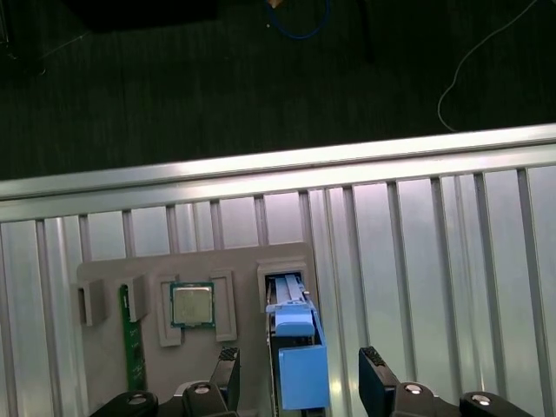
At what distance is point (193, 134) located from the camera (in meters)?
1.106

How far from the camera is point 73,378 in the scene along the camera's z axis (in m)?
0.301

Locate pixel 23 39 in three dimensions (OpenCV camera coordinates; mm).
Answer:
(-830, -562, 1106)

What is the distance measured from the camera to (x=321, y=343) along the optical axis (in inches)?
5.92

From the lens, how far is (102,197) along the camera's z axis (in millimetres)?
304

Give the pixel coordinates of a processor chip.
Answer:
(192, 303)

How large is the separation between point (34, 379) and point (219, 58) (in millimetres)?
1037

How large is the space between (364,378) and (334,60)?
1141 millimetres

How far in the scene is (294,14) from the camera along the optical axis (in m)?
1.116

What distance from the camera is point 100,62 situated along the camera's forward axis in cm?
110.9

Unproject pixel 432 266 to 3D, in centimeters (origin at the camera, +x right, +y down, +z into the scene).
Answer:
(13.7, 4.8, 30.5)

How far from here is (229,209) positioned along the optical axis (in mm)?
305

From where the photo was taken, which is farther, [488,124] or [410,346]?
[488,124]

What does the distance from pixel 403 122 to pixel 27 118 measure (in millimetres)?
1229

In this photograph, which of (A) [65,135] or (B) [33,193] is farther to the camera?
(A) [65,135]

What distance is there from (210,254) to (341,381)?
0.162 meters

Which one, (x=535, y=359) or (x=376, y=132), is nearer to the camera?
(x=535, y=359)

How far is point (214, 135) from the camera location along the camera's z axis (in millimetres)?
1106

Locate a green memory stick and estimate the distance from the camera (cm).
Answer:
(134,347), 28.0 cm
